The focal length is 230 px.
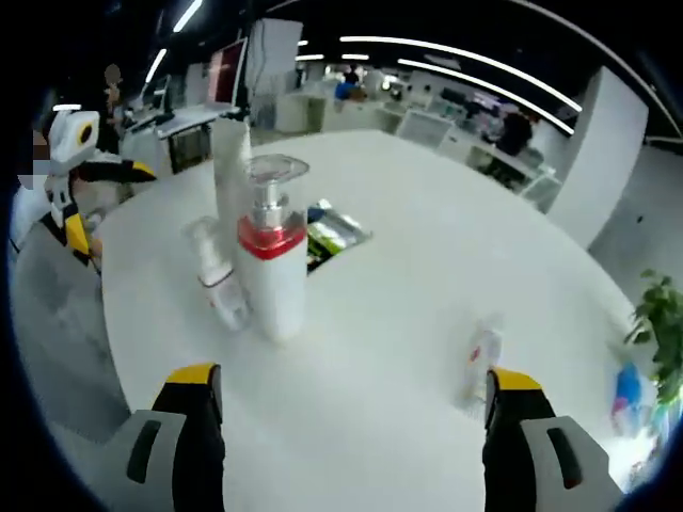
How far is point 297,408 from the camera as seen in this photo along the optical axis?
0.166m

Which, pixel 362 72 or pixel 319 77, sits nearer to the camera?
pixel 362 72

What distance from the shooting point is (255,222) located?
0.120m

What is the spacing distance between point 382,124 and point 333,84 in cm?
107.6

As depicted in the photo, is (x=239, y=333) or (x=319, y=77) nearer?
(x=239, y=333)

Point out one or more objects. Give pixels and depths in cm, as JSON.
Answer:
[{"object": "tall tube", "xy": [233, 160], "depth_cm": 11.5}, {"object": "small bottle", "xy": [217, 283], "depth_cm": 14.9}, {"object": "pump bottle", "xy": [270, 267], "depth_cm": 12.9}, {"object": "tabletop", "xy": [427, 267], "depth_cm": 32.1}]

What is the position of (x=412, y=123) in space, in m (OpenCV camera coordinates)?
(0.440, -1.099, 1.444)

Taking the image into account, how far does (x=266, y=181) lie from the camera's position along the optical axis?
0.336ft

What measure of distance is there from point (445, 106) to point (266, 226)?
4362mm

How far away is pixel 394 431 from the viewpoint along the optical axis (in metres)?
0.162

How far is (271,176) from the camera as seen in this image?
103 mm

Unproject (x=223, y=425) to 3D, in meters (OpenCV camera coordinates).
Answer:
(-0.115, 0.139, 0.136)

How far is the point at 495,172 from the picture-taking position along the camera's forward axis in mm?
2519

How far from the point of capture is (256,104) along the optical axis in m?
2.976

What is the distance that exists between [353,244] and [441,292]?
141mm

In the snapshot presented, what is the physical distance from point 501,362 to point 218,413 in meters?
0.293

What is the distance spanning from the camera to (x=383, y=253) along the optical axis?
1.073 feet

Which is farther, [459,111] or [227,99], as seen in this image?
[459,111]
